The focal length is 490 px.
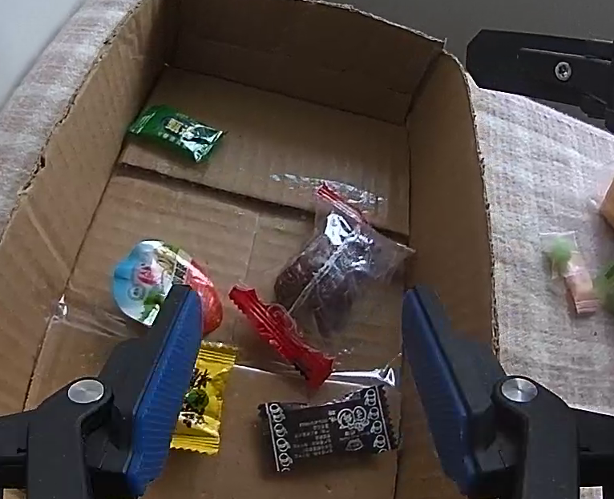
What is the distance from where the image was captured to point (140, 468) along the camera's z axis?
73 millimetres

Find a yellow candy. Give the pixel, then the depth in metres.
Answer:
[204,399], 0.176 metres

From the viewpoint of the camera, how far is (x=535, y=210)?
289 millimetres

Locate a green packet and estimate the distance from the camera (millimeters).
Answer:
[176, 132], 235 millimeters

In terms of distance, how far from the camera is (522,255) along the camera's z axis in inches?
10.59

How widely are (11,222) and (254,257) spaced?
0.112 m

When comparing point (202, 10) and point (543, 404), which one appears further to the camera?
point (202, 10)

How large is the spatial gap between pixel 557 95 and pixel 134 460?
12.9 centimetres

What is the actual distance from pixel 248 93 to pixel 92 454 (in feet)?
0.771

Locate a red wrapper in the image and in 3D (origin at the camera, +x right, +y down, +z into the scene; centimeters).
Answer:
(280,335), at (-1.0, 3.5, 19.9)

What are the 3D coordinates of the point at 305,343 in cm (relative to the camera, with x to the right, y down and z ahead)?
(0.0, 3.8, 19.8)

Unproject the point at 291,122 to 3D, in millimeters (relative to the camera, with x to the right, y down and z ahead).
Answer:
(-9, -71, 267)

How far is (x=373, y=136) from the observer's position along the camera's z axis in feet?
0.905

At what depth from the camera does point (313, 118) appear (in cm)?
27.2

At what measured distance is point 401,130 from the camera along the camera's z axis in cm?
28.3

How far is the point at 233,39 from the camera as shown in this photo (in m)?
0.253

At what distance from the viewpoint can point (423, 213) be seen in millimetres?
241

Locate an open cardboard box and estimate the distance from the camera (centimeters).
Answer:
[453,150], 22.7 centimeters

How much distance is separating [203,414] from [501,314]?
161mm

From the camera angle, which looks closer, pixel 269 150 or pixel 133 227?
pixel 133 227

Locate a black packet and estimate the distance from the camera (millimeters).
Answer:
(333, 431), 182 millimeters

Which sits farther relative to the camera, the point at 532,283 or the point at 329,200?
the point at 532,283
